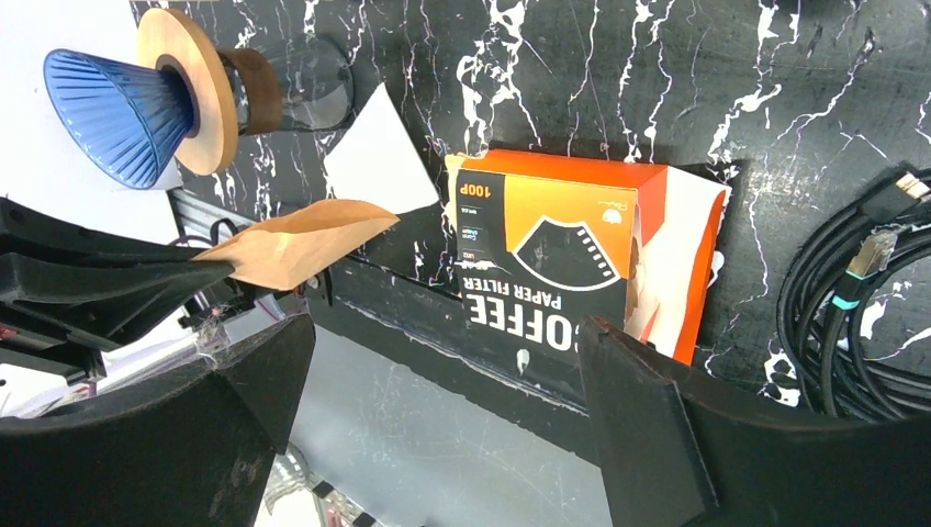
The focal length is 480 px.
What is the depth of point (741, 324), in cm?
31.1
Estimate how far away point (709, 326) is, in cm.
32.5
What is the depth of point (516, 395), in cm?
46.7
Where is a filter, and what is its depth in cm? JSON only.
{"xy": [124, 107], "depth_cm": 29.4}
